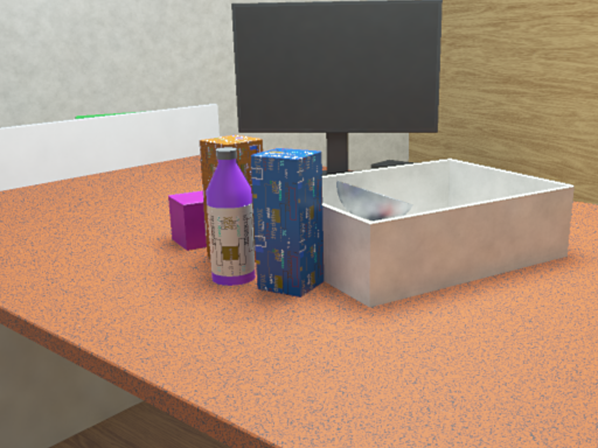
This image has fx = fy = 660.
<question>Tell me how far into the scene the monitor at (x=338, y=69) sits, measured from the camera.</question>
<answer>around 163.4 centimeters</answer>
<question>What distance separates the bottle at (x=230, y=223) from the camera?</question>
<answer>around 97.7 centimeters</answer>
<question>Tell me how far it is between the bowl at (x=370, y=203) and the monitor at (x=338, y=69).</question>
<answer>around 70.9 centimeters</answer>
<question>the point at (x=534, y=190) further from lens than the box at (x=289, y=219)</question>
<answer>yes</answer>
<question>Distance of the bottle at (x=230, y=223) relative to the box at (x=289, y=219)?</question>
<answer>around 10.1 centimeters</answer>
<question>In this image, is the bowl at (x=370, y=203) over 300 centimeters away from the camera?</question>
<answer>no</answer>
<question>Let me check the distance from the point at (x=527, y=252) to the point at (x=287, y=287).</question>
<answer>around 39.0 centimeters</answer>
